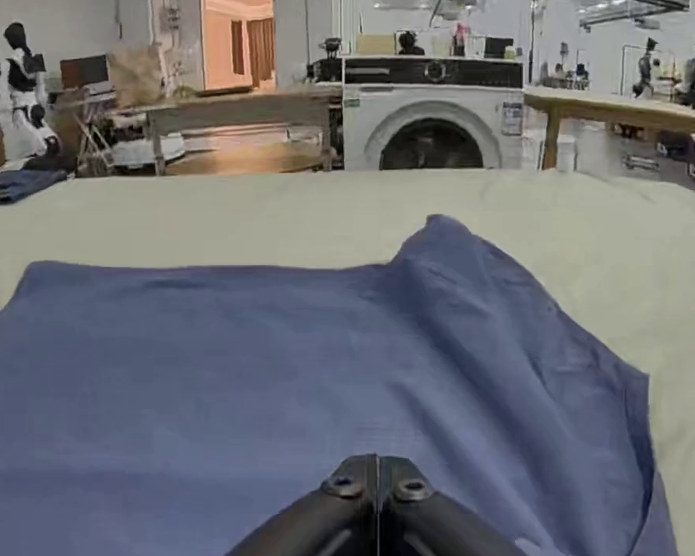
Operator: Report the depth value at point (384, 424). Reply in plain English.
Robot: It's roughly 29.3 cm from the lens.
Operator: Report the depth value at point (192, 65). Reply in plain English.
Robot: It's roughly 178.7 cm from the lens.
Operator: Report the depth value at point (562, 451). Reply in plain English.
Robot: It's roughly 24.2 cm from the lens.
Operator: Report the depth value at point (665, 269). Reply in plain English.
Robot: It's roughly 48.5 cm from the lens.
Operator: Report the depth value at point (590, 339). Reply in plain English.
Robot: It's roughly 34.7 cm from the lens.
Operator: Report the depth value at point (91, 485). Reply in plain English.
Robot: It's roughly 23.7 cm from the lens.
Operator: Estimate the distance from the camera to point (418, 444). Reply in plain English.
Robot: Close to 27.6 cm.
Operator: distance between point (665, 269) and point (562, 451)? Reply in plain English.
Robot: About 39.2 cm, straight-line.
